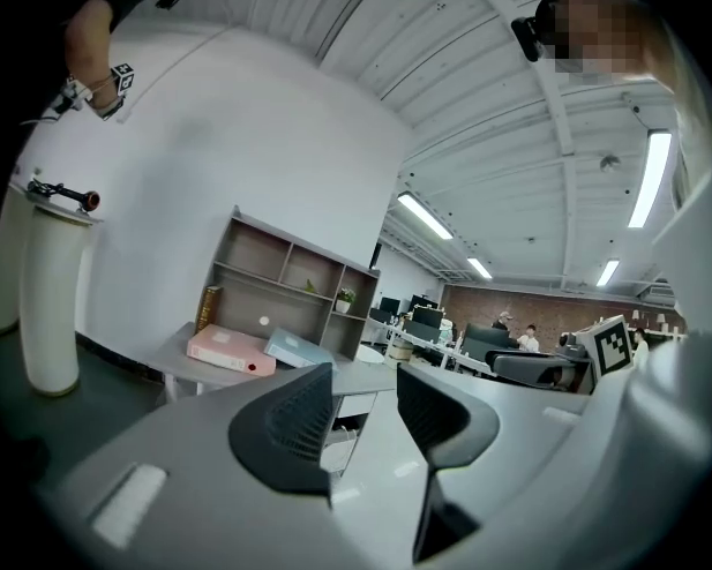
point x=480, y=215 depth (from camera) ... 93.4 inches
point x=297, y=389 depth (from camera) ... 3.2 inches
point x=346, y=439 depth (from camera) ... 28.7 inches
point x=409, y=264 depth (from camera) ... 189.1 inches
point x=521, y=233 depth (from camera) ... 89.7 inches
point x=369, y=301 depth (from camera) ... 42.8 inches
